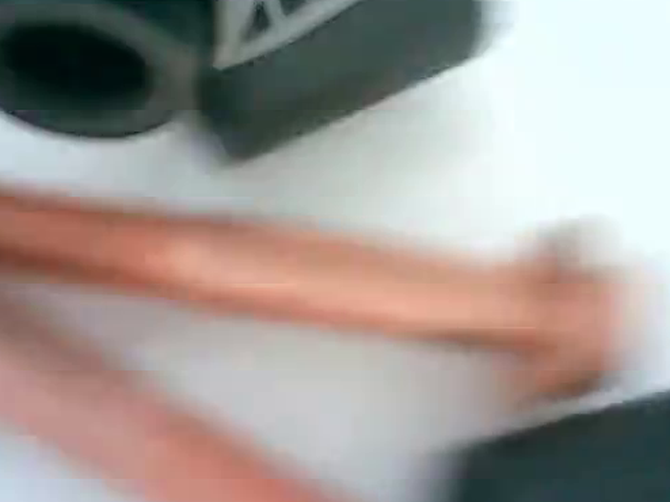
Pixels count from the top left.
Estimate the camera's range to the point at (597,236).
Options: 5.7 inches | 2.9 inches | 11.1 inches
5.7 inches
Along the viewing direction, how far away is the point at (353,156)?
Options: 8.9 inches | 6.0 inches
6.0 inches
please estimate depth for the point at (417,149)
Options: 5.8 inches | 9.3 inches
5.8 inches
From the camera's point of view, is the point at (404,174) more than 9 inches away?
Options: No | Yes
No
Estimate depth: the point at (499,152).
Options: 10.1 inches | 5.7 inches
5.7 inches
